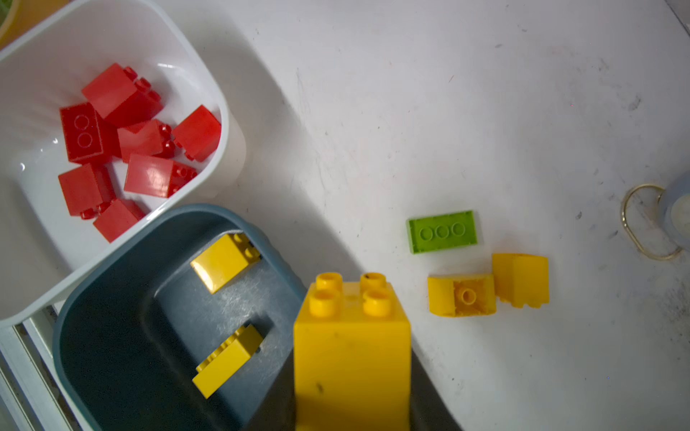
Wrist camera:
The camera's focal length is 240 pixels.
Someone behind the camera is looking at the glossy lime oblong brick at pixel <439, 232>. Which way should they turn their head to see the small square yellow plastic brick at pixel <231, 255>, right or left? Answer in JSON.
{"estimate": "left"}

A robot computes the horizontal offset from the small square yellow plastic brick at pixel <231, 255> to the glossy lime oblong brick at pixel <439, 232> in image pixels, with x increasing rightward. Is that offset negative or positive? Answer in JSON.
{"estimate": "positive"}

